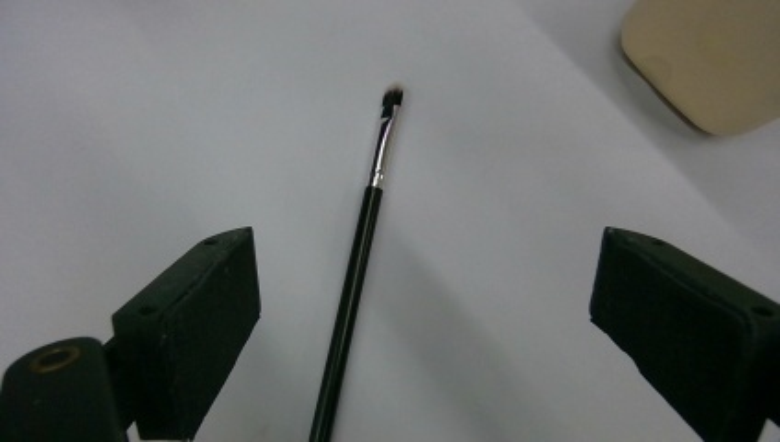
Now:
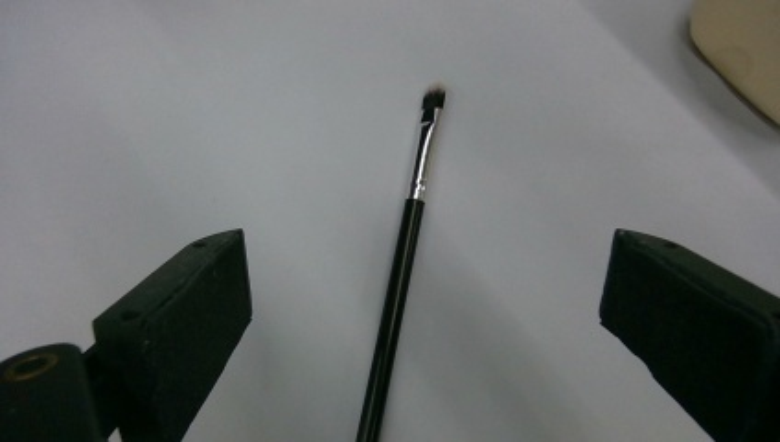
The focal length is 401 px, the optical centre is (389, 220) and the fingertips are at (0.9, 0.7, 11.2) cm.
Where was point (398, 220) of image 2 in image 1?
[357, 206]
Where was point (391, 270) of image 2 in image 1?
[350, 253]
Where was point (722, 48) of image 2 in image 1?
[647, 58]
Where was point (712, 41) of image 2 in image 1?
[639, 51]
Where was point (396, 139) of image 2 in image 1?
[357, 134]
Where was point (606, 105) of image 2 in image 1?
[550, 107]
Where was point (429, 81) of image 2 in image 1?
[389, 81]
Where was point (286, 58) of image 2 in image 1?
[256, 58]
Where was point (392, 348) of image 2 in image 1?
[348, 336]
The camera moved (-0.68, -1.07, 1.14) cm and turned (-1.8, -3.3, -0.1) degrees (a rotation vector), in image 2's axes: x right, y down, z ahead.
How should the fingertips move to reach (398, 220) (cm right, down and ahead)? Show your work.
Same point in image 1: (357, 206)
Lens distortion: small
Corrected for the turn = (357, 206) rotated by (1.8, 3.3, 0.1) degrees = (380, 193)
Shift in y = 193 − 220 = -27 px
Pixels from centre = 193 − 220 = -27 px
Depth = (focal length × move down − pixels from centre × move ahead) ÷ shift = (401 × (-1.07) − (-27) × 1.14) ÷ (-27) = (-429.07 − (-30.78)) ÷ (-27) = -398.29 ÷ (-27) = 14.8 cm
Right of the camera = (x − centre x) × depth ÷ focal length = (398 − 389) × 14.8 ÷ 401 = 0.3 cm
Down from the camera = (y − centre y) × depth ÷ focal length = (220 − 220) × 14.8 ÷ 401 = 0.0 cm
From the fingertips = (right, down, depth) − fingertips = (0.3, 0.0, 14.8) − (0.9, 0.7, 11.2) = (-0.6, -0.7, 3.6) cm
Between the fingers? no
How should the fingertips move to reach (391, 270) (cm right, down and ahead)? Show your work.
Same point in image 1: (350, 253)
Lens distortion: small
Corrected for the turn = (350, 253) rotated by (1.8, 3.3, 0.1) degrees = (373, 240)
Shift in y = 240 − 270 = -30 px
Pixels from centre = 240 − 220 = 20 px
Depth = (focal length × move down − pixels from centre × move ahead) ÷ shift = (401 × (-1.07) − 20 × 1.14) ÷ (-30) = (-429.07 − 22.8) ÷ (-30) = -451.87 ÷ (-30) = 15.1 cm
Right of the camera = (x − centre x) × depth ÷ focal length = (391 − 389) × 15.1 ÷ 401 = 0.1 cm
Down from the camera = (y − centre y) × depth ÷ focal length = (270 − 220) × 15.1 ÷ 401 = 1.9 cm
From the fingertips = (right, down, depth) − fingertips = (0.1, 1.9, 15.1) − (0.9, 0.7, 11.2) = (-0.8, 1.2, 3.9) cm
Between the fingers? no
